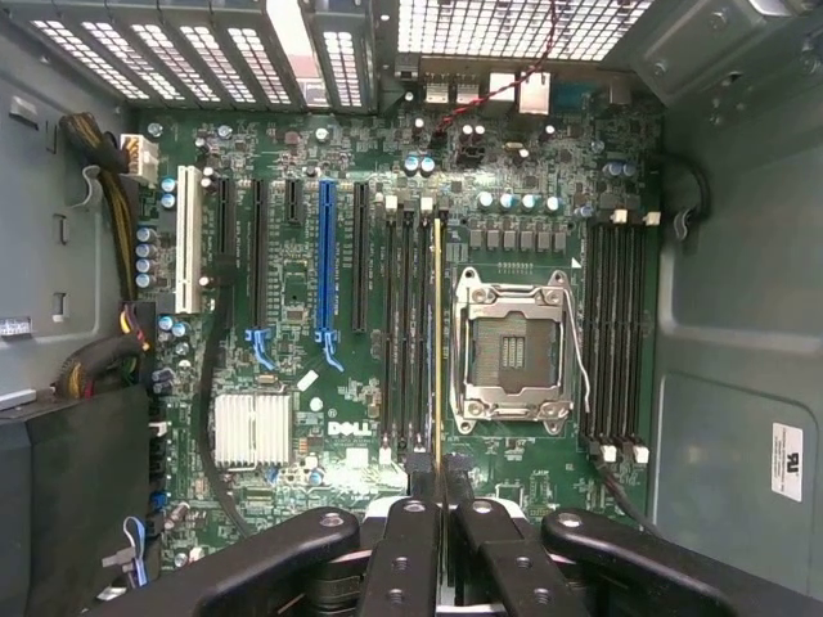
Query: The finned silver heatsink located at (252, 423) — how wide is it in reality (cm)?
Result: From the image, the width of the finned silver heatsink located at (252, 423) is estimated at 4.6 centimeters.
Query: Estimate the camera's range to the processor socket located at (512, 350). Use cm.
Result: The range from the camera to the processor socket located at (512, 350) is 31.5 centimeters.
Query: Give the 3D distance separating the finned silver heatsink located at (252, 423) and the processor socket located at (512, 350). Use cm.
Result: The direct distance between the finned silver heatsink located at (252, 423) and the processor socket located at (512, 350) works out to 16.5 centimeters.
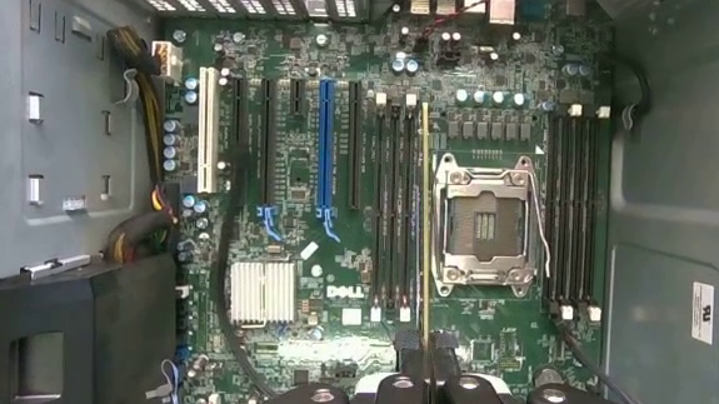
Query: Estimate the camera's range to the green motherboard located at (326, 270). Use cm.
Result: The range from the camera to the green motherboard located at (326, 270) is 35.8 centimeters.
Query: Give the 3D distance separating the finned silver heatsink located at (263, 287) and the green motherboard located at (326, 270). Use cm.
Result: The direct distance between the finned silver heatsink located at (263, 287) and the green motherboard located at (326, 270) works out to 4.6 centimeters.
